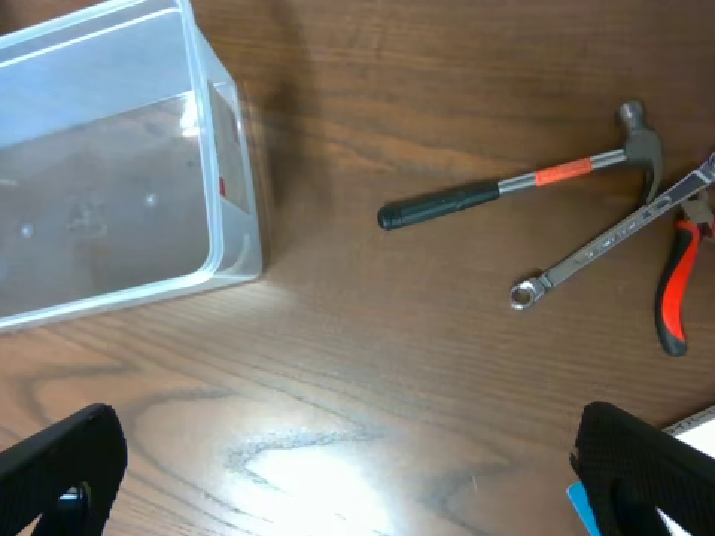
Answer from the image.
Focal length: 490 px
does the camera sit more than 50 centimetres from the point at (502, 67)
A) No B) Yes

A

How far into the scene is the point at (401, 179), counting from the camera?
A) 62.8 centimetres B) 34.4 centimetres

B

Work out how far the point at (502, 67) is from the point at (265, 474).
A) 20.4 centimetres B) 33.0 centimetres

B

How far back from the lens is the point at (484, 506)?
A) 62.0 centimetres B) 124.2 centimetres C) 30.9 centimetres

C

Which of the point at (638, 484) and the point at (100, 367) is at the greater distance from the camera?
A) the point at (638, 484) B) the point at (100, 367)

B

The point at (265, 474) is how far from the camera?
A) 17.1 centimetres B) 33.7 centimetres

B

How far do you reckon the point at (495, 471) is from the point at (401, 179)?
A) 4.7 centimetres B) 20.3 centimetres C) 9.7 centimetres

B

